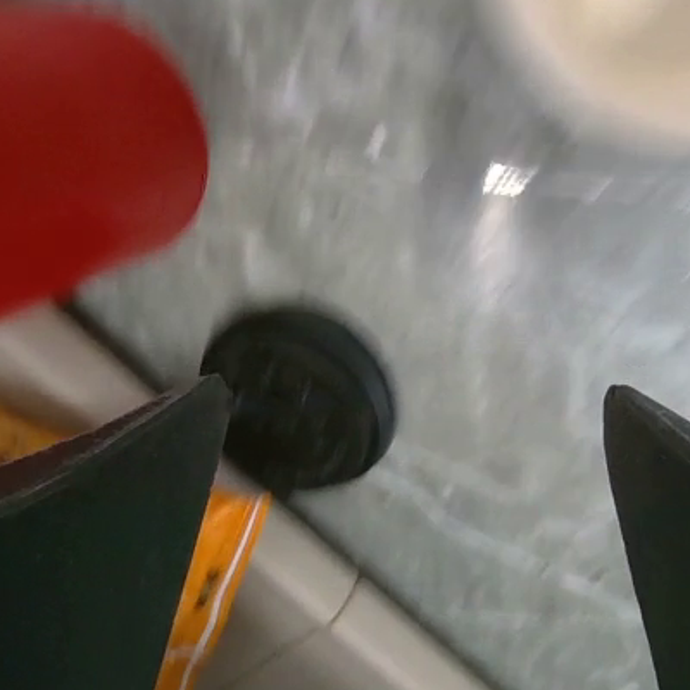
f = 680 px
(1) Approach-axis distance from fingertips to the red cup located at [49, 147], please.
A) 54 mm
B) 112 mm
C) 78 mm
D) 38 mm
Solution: C
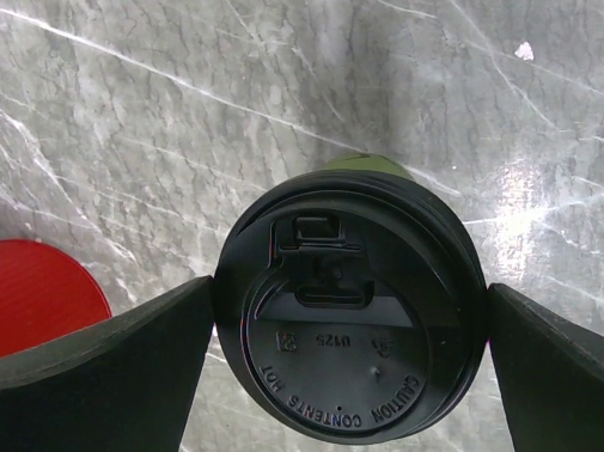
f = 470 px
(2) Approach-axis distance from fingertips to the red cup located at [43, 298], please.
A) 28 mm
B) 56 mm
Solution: B
